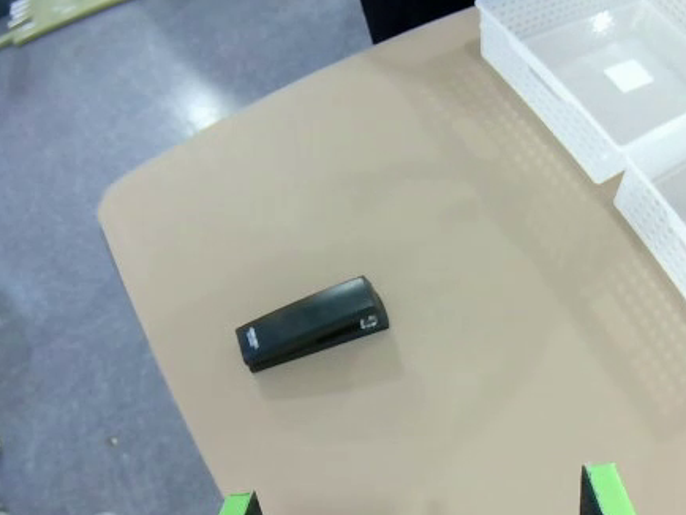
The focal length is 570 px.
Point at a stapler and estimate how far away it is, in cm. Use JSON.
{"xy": [313, 323], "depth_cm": 43.0}
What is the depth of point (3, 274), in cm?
154.7
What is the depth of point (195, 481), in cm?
133.3
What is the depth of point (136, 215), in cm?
51.8
